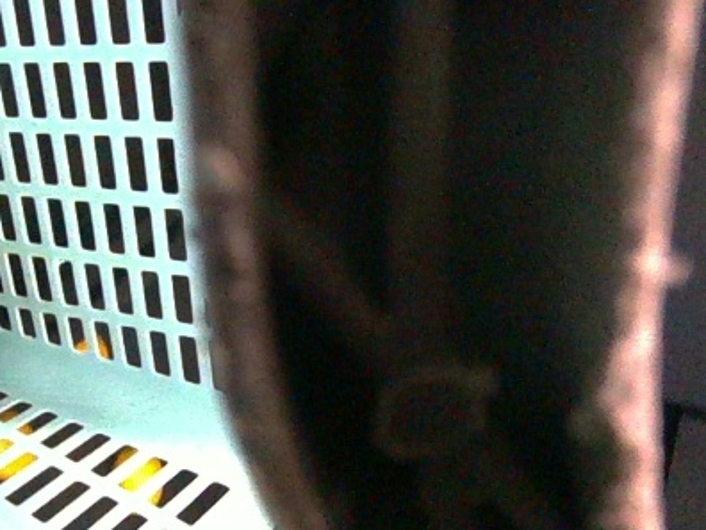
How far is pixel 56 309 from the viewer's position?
305mm

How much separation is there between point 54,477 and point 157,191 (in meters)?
0.12

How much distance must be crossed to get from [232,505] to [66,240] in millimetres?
129

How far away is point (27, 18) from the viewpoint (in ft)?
0.86

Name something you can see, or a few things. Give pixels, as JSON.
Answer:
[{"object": "tie", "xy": [426, 407]}]

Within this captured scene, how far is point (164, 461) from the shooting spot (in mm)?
273

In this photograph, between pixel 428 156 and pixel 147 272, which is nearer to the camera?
pixel 428 156

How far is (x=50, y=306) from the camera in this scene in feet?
1.00

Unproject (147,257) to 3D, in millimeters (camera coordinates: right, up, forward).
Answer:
(-82, 3, 280)

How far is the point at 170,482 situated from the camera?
0.860ft

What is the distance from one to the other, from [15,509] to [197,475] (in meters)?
0.07

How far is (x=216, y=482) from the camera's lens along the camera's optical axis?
0.26m

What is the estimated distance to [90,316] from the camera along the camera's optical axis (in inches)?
11.80

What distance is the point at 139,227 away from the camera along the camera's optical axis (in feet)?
0.91

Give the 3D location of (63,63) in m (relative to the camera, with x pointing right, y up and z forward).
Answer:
(-0.109, 0.076, 0.263)

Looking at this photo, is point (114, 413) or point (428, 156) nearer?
point (428, 156)

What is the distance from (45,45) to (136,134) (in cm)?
4.8
